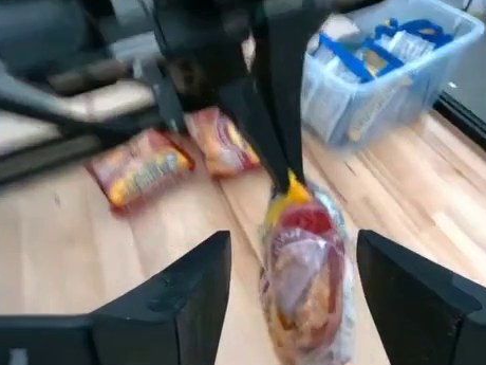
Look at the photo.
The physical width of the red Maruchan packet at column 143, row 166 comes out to 12 cm.
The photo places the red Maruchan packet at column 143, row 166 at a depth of 49 cm.
